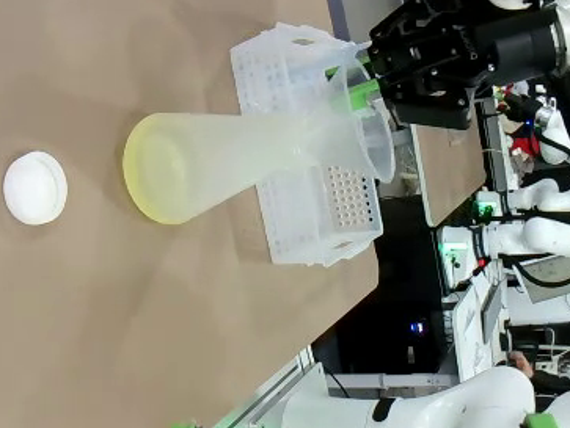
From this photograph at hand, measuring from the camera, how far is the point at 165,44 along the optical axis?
0.57 meters

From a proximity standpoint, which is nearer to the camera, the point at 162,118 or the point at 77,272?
the point at 77,272

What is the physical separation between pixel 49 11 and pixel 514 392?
2.430 feet

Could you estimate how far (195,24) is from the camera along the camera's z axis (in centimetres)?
61.3

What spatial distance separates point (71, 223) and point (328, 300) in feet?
1.49

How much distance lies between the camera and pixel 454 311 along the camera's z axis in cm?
178.7

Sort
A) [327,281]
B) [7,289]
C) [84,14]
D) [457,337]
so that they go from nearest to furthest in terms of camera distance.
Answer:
[7,289], [84,14], [327,281], [457,337]

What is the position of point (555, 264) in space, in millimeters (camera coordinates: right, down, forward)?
(966, 168, 1878)

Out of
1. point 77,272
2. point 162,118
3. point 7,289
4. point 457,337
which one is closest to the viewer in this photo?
point 7,289

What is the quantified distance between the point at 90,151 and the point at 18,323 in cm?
15.7

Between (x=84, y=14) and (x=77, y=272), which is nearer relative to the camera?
(x=77, y=272)

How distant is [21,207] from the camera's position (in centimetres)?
38.6

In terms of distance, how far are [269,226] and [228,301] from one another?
11.9 centimetres

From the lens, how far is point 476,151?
2.50m

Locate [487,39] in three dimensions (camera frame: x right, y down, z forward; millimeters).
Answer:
(143, -130, 385)

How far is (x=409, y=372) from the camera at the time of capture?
2627 mm

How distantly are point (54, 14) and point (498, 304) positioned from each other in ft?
7.65

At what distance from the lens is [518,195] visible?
254.9 cm

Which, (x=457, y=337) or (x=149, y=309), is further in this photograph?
(x=457, y=337)

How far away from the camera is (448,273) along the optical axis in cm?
185.6

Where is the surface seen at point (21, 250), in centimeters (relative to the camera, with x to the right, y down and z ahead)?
(-19.5, 2.2, 38.9)

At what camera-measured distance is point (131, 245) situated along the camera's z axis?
48.9 centimetres

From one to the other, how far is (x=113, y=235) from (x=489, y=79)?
331 millimetres
